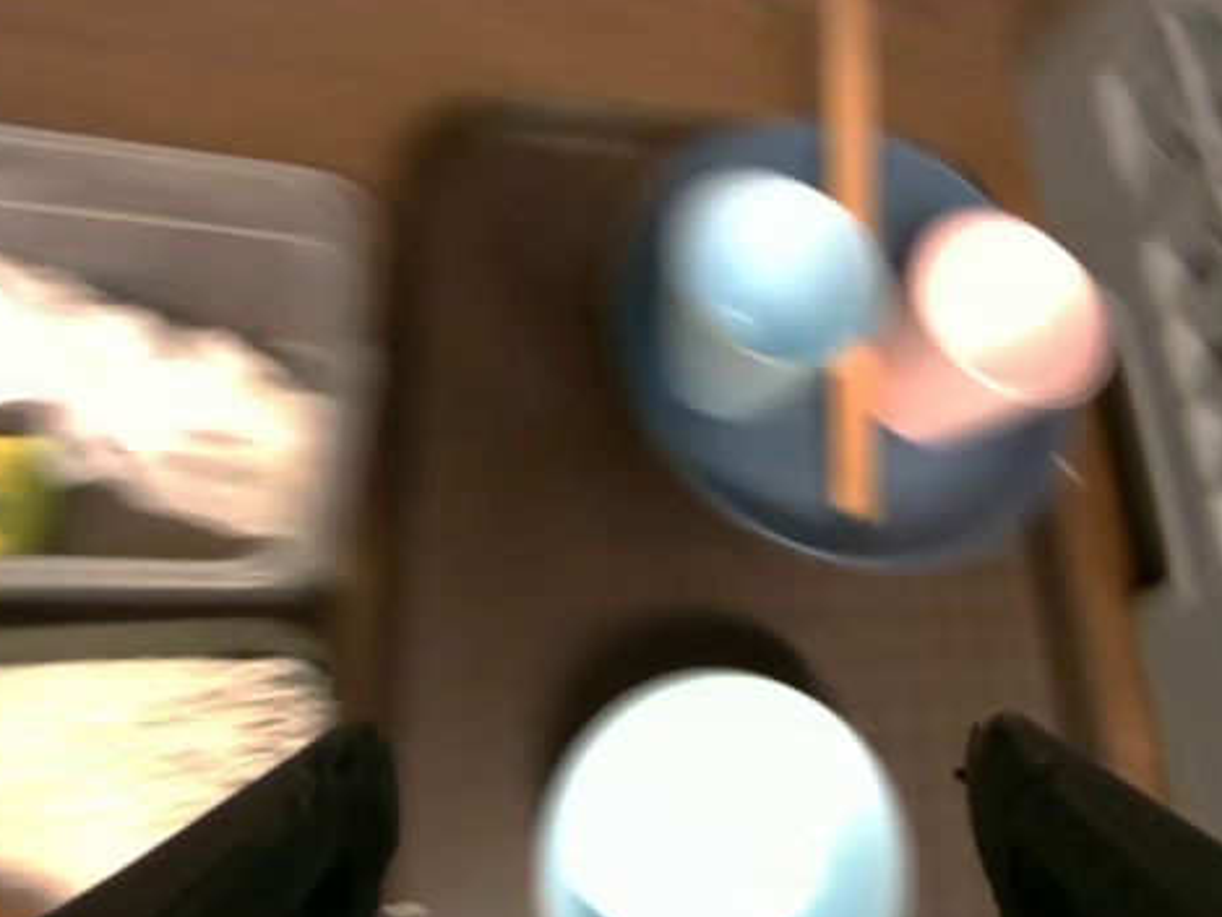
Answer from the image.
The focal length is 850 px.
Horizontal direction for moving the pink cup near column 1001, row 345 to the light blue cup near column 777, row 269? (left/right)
Left

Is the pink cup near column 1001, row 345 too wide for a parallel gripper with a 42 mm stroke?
Yes

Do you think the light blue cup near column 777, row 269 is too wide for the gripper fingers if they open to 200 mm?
No

